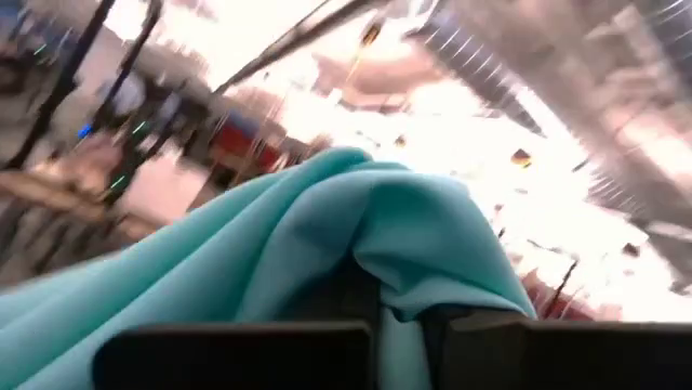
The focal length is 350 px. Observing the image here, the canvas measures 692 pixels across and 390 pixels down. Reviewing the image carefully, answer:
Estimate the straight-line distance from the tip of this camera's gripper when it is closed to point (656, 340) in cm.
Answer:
7.8

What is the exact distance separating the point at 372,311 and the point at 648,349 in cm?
3.8

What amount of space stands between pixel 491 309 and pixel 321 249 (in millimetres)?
34

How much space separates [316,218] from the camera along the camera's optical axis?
2.81 inches

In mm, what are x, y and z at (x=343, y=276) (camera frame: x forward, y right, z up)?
(73, -1, -17)

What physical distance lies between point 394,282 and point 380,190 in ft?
0.063

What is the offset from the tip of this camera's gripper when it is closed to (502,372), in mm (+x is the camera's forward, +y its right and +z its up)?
(-66, 9, -3)

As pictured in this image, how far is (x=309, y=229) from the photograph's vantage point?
0.071 meters

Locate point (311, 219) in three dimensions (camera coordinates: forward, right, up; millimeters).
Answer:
(71, -7, -5)

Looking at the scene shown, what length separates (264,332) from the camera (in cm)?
3.3

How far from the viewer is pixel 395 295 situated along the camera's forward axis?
70 mm

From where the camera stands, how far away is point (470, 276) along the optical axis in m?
0.069

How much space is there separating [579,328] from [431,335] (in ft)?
0.108

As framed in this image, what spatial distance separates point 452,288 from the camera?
0.068 metres

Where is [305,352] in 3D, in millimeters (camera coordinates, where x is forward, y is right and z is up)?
(33, -4, -15)

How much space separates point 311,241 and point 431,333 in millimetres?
29

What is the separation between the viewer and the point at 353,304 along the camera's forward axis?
2.49 inches

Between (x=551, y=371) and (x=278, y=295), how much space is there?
0.046m

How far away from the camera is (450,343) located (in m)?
0.058

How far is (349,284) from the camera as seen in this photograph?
0.231ft

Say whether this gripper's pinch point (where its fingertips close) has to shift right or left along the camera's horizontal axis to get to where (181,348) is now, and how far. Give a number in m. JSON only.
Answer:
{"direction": "left", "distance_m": 0.026}
